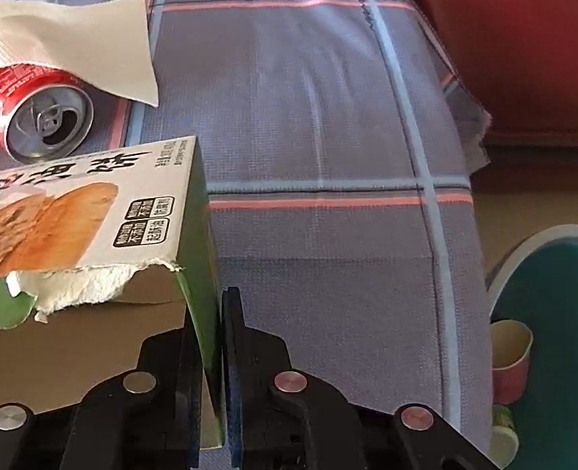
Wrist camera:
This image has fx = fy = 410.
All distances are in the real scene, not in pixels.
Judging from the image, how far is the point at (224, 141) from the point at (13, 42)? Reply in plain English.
Best guess: 136 mm.

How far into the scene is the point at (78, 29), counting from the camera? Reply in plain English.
Depth: 216 mm.

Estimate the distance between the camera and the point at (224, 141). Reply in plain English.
It's about 220 mm away.

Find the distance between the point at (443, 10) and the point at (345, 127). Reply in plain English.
I get 283 mm.

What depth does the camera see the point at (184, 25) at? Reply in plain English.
Depth: 256 mm.

